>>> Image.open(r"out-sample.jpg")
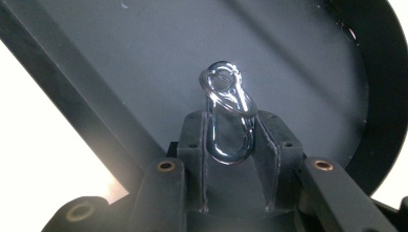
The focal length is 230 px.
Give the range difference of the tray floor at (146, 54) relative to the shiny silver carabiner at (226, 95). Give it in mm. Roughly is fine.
About 34 mm
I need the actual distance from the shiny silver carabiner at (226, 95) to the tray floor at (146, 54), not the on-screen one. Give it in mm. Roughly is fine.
About 64 mm
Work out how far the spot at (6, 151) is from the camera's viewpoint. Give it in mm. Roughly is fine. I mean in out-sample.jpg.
About 144 mm
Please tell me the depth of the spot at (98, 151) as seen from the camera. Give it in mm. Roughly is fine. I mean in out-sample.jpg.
About 138 mm
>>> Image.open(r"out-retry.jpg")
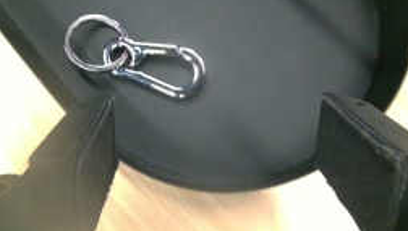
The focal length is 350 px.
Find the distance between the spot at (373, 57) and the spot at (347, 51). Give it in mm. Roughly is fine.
About 12 mm
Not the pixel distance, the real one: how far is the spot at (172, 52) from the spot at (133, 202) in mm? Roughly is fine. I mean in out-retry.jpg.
About 71 mm
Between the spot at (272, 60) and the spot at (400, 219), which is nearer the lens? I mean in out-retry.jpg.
The spot at (400, 219)
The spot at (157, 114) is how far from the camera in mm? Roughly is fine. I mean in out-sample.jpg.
About 139 mm
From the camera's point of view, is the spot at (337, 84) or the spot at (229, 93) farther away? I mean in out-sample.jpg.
The spot at (337, 84)
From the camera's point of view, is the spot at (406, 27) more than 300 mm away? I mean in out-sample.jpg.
Nope
